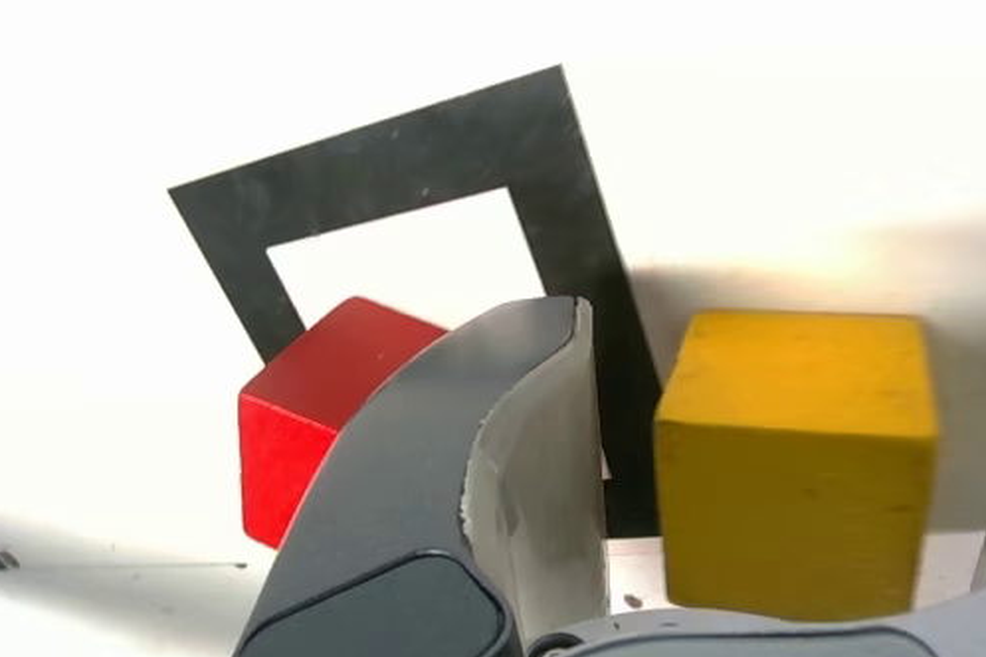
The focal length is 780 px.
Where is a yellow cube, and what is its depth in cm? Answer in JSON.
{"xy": [800, 462], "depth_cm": 11.2}
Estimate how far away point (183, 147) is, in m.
0.162
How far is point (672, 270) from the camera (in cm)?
14.6
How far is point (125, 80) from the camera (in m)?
0.158
